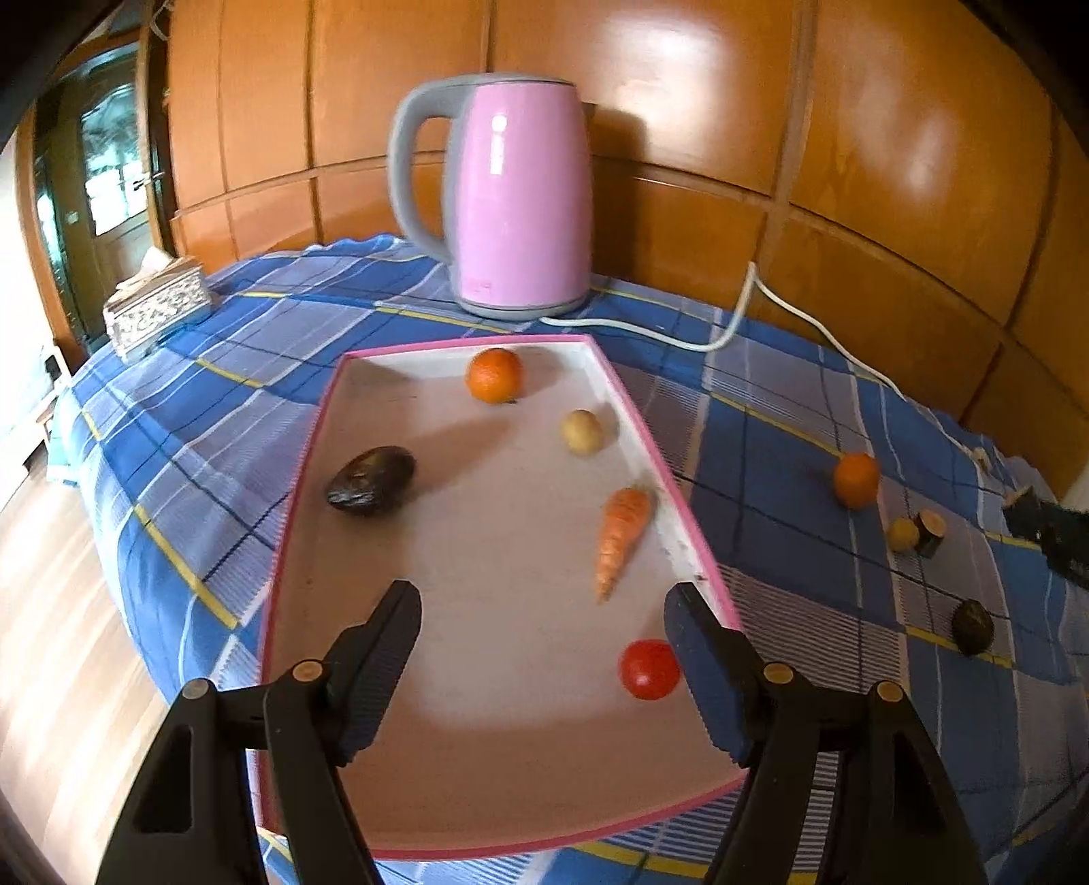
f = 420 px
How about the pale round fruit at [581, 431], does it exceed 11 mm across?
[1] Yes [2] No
1
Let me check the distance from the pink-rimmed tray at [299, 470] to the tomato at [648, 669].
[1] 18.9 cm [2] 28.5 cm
1
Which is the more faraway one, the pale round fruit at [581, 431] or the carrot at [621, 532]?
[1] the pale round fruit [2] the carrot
1
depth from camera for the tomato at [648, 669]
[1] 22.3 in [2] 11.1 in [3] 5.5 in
3
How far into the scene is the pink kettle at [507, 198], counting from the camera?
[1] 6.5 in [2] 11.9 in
2
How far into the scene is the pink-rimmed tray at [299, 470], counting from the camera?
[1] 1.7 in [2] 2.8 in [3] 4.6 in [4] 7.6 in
4
